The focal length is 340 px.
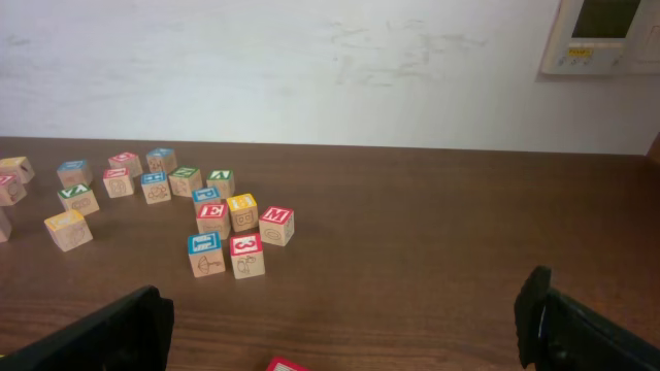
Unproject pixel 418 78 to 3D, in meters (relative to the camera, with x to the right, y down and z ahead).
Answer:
(0.157, -0.181, 0.574)

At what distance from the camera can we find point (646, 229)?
1.378 feet

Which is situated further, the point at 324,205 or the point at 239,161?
the point at 239,161

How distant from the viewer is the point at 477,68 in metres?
0.562

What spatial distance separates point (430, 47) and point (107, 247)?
1.772 ft

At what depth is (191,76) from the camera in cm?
58.1

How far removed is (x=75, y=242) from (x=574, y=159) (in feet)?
2.562

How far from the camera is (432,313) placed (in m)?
0.302

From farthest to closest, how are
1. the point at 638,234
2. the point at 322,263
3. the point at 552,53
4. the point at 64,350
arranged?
1. the point at 552,53
2. the point at 638,234
3. the point at 322,263
4. the point at 64,350

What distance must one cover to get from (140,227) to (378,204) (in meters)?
0.304

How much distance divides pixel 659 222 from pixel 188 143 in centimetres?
73.6

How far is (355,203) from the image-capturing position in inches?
18.08

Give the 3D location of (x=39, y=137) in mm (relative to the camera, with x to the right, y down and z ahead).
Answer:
(-562, -91, 647)

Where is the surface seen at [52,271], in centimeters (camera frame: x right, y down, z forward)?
(-28.1, 8.9, 33.8)

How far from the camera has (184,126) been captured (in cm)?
62.8

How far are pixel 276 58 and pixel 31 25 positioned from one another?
1.329 ft

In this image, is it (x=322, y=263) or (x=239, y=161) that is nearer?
(x=322, y=263)

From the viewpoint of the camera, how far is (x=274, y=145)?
2.074 ft

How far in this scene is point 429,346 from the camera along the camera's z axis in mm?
273

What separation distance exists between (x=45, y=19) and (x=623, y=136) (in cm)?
102.6

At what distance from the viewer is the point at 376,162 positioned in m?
0.577

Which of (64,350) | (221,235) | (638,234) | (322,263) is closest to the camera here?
(64,350)

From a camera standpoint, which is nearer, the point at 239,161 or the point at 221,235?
the point at 221,235
